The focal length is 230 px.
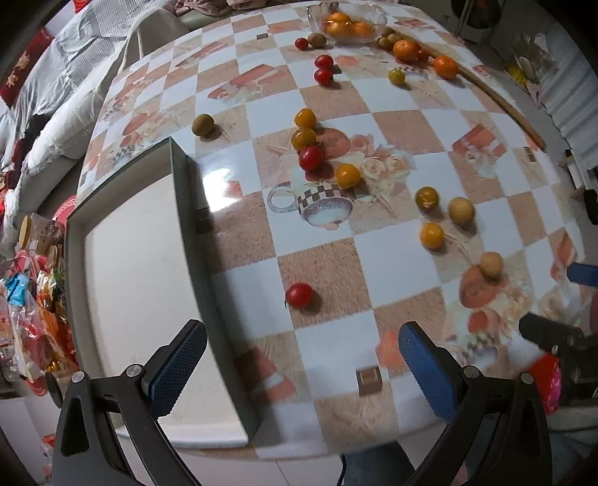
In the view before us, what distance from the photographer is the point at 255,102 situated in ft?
0.74

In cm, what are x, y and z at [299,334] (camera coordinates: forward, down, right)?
(18.1, 6.5, -0.1)

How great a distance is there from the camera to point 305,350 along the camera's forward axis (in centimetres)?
17.8

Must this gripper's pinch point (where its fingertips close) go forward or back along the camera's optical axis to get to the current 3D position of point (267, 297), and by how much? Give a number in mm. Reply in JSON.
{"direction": "forward", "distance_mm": 58}

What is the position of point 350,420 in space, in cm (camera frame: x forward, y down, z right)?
(15.7, 14.1, 4.2)

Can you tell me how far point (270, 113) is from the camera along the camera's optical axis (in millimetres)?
221

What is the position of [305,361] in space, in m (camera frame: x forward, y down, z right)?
(0.176, 0.087, 0.003)

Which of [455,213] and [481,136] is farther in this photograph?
[481,136]

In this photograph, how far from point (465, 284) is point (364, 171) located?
0.14m

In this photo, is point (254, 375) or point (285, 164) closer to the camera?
point (254, 375)

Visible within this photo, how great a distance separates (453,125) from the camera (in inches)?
7.87

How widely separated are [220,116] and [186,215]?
13.9 cm

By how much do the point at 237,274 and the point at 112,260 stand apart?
0.17 m

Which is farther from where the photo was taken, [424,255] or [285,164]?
[285,164]

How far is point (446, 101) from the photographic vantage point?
0.21 meters

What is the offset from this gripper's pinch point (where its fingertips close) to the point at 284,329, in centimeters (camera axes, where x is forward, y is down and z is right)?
(5.2, 2.6, -1.4)

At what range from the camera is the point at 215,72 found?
24.7 cm

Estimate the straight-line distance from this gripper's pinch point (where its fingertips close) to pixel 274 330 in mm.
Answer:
63

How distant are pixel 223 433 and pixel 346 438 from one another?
0.355ft

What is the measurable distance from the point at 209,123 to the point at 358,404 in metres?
0.31

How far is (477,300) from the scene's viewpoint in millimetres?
168

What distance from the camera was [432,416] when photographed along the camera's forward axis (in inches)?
5.84

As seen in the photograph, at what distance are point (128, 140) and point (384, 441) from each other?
491mm

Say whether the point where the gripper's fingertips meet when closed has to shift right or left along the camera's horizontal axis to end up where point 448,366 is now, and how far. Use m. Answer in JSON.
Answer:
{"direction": "right", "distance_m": 0.055}

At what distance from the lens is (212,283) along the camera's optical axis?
19.4cm
